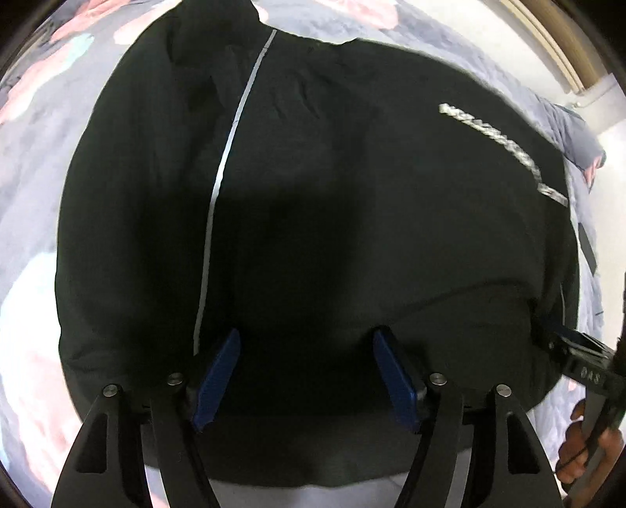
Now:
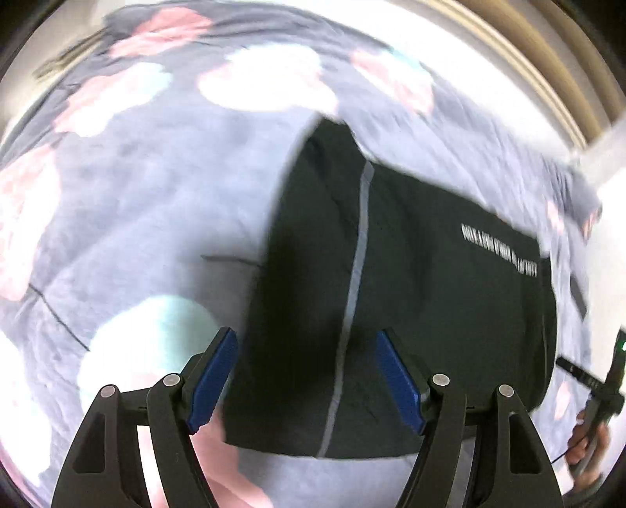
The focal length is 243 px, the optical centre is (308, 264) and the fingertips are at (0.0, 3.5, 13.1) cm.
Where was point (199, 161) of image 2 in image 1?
[92, 101]
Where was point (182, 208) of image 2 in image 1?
[67, 153]
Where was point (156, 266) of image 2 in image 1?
[38, 222]
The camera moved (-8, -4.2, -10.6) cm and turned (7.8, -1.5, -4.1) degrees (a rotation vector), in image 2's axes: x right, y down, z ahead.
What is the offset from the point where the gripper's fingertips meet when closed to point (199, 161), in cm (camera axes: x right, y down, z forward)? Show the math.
Same point in image 1: (92, 101)
Lens distortion: too large to triangulate
Estimated depth ≈ 26.5 cm
Right of the camera ≈ -13.8 cm
Down from the camera ≈ -13.1 cm
Offset = (right, down, depth) - fingertips = (-13.8, -13.1, 26.5) - (0.0, 3.5, 13.1) = (-13.8, -16.6, 13.4) cm
Between the fingers? no
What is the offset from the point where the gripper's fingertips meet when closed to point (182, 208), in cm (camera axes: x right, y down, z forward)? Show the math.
Same point in image 1: (67, 153)
Lens distortion: too large to triangulate
Estimated depth ≈ 24.8 cm
Right of the camera ≈ -14.5 cm
Down from the camera ≈ -6.4 cm
Offset = (right, down, depth) - fingertips = (-14.5, -6.4, 24.8) - (0.0, 3.5, 13.1) = (-14.5, -9.9, 11.7) cm
Between the fingers? no
